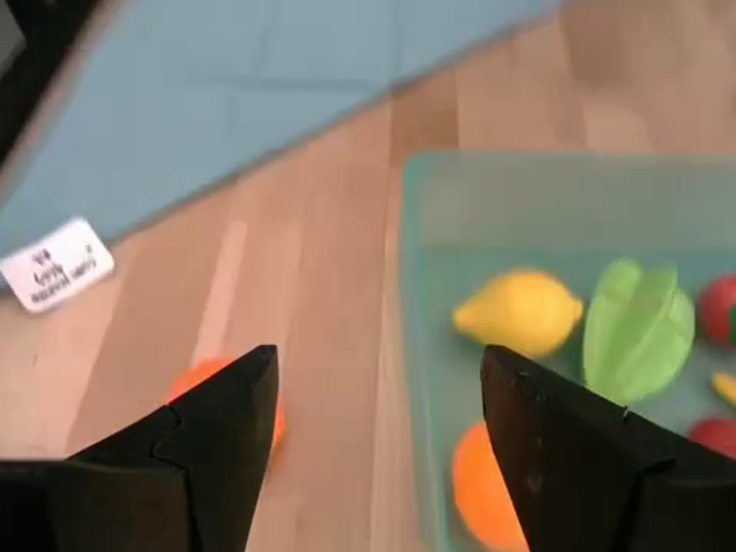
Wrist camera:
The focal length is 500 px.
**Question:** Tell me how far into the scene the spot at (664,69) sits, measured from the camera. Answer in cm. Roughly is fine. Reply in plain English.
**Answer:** 42 cm, roughly.

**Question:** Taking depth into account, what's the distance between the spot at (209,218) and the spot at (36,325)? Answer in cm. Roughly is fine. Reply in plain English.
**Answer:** They're about 11 cm apart.

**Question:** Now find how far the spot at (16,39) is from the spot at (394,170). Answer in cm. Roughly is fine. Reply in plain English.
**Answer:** About 32 cm, straight-line.

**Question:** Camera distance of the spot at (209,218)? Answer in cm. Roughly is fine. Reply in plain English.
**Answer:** 29 cm from the camera.

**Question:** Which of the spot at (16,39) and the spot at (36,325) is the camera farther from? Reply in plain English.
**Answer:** The spot at (16,39) is farther.

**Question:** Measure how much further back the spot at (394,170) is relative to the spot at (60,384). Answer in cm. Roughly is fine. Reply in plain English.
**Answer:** Approximately 10 cm.

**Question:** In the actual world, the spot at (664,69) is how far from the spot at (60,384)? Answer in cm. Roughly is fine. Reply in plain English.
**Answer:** approx 48 cm

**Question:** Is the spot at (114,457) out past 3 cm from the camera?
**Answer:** yep

